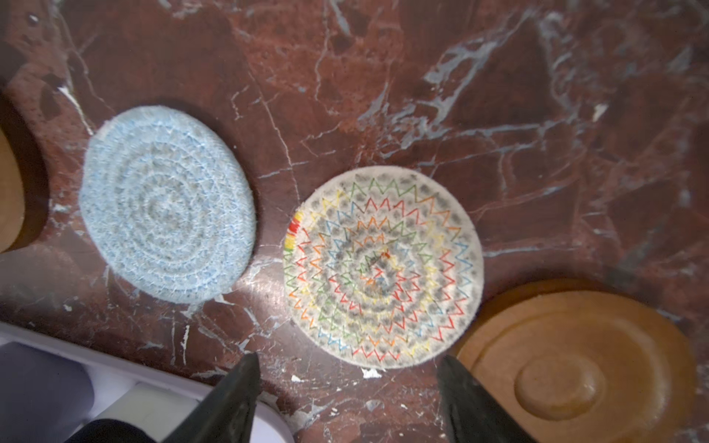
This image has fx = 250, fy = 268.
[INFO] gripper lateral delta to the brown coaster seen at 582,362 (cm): right by 11.8
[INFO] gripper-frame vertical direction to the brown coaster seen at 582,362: down
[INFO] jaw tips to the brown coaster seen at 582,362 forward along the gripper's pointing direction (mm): 18
